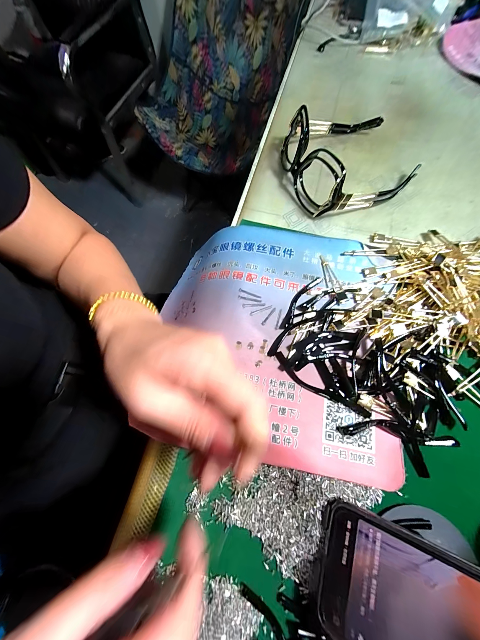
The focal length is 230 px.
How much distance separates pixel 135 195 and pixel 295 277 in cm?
133.6

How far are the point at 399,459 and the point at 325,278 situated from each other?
0.619ft

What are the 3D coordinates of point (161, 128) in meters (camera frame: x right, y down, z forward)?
(-0.299, -0.724, 0.880)

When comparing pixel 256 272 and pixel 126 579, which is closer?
pixel 126 579

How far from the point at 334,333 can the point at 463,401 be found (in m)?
0.137

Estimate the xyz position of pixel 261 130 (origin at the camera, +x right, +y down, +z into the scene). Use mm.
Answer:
(83, -747, 915)

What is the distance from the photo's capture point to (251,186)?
0.324m

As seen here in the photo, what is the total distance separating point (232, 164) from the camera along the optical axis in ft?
2.983

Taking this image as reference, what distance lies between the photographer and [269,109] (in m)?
0.918

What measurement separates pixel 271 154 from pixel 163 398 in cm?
37.1

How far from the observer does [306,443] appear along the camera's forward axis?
0.213 metres

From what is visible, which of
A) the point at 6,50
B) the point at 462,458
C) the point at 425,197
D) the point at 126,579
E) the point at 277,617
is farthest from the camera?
the point at 6,50

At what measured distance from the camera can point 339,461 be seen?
208 millimetres

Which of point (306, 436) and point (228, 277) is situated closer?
point (306, 436)

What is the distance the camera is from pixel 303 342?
242 mm

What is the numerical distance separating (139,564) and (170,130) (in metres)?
1.215

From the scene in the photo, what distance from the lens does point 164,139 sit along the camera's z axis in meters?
0.898

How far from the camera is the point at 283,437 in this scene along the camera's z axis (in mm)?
214

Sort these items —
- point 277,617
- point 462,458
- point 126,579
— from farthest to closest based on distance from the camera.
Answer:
point 462,458 > point 277,617 > point 126,579

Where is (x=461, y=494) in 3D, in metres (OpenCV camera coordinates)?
(0.195, 0.153, 0.204)

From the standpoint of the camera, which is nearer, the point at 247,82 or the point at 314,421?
the point at 314,421

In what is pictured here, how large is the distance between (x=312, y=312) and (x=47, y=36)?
1806 millimetres

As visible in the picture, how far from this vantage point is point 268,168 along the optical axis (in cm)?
33.3
